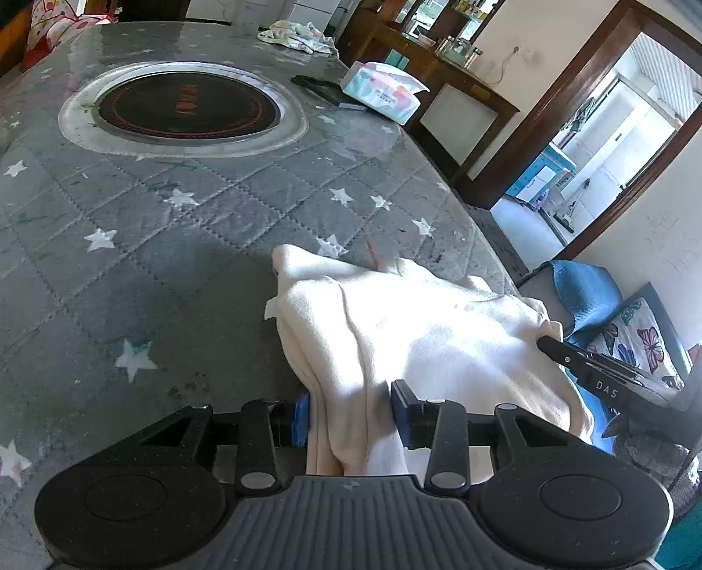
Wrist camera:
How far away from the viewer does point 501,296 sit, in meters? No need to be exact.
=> Around 0.27 meters.
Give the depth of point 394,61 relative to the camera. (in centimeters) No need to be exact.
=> Roughly 266 centimeters from the viewpoint.
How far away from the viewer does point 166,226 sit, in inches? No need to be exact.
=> 7 inches from the camera.
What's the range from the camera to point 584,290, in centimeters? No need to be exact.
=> I'd estimate 83 centimeters.
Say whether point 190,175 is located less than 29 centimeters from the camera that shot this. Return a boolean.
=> true
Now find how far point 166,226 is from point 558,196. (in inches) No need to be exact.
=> Around 153 inches, point to point.
